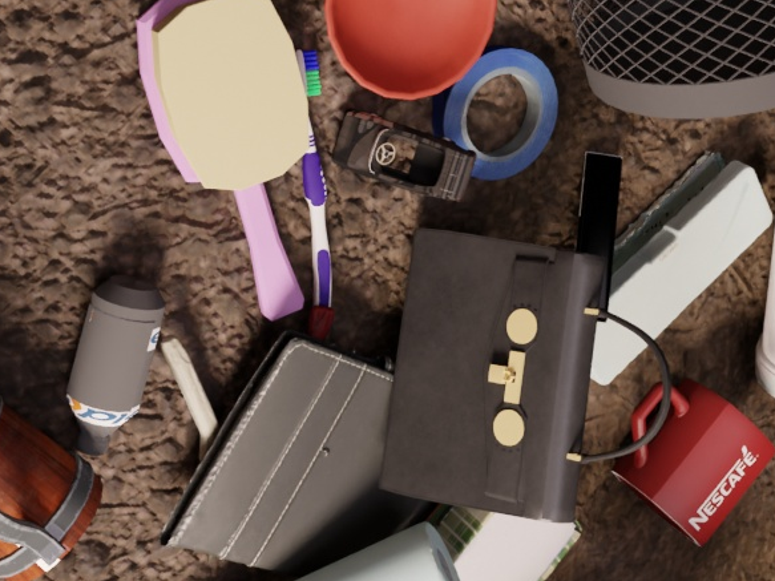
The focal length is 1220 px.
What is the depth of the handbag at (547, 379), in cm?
77.6
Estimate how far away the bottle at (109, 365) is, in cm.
75.4
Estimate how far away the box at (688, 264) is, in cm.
93.2
